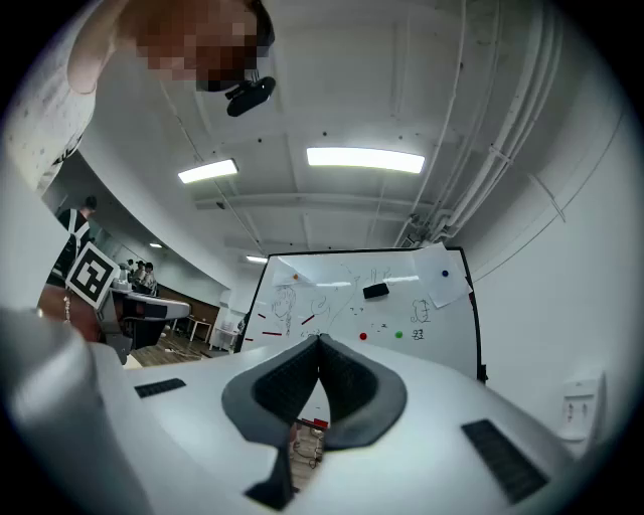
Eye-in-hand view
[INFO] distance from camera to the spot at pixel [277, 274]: 3.1 feet
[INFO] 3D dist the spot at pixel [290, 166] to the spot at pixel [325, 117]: 3.3 feet
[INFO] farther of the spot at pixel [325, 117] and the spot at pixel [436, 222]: the spot at pixel [436, 222]
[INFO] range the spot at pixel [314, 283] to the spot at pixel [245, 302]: 15.1 feet
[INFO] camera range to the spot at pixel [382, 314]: 2.0 feet
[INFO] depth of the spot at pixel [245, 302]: 14.8 feet
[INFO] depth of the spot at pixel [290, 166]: 7.7 feet
